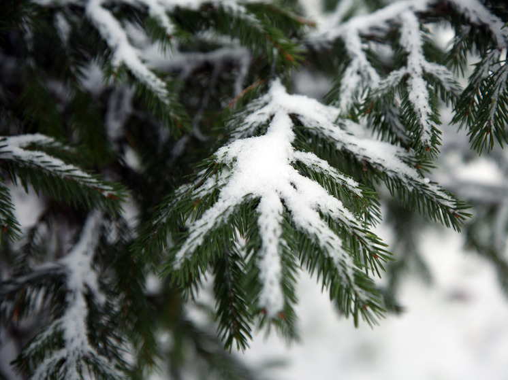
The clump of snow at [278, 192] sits 20.1 centimeters from the camera.
